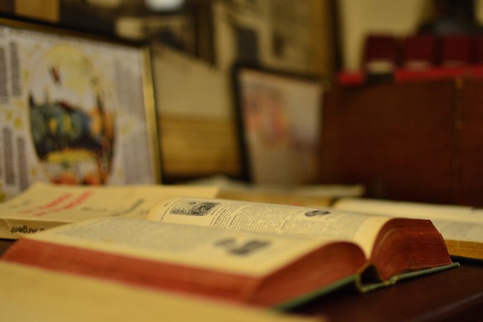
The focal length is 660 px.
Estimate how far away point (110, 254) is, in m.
0.471
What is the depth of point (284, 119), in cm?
110.4
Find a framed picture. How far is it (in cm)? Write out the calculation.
Location: (278, 124)
Endpoints: (270, 70), (288, 183)
Size in the image = sqrt((288 - 270)^2 + (183 - 70)^2) = 114 px
Physical size ≈ 19.0 cm
Distance = focal length * physical size / size in the image = 660 * 19.0 / 114 = 110.0 cm
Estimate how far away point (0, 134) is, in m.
0.701
